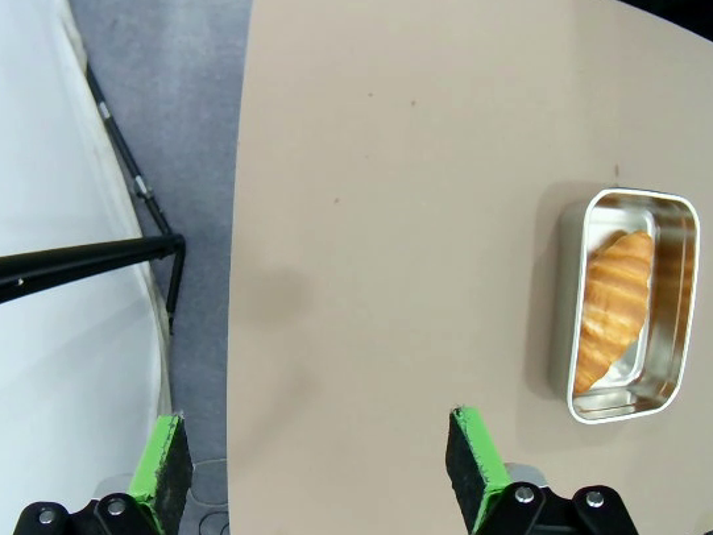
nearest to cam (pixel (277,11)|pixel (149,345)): pixel (277,11)
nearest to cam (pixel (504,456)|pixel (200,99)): pixel (504,456)
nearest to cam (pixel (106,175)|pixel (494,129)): pixel (494,129)
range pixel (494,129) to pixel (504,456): 11 inches
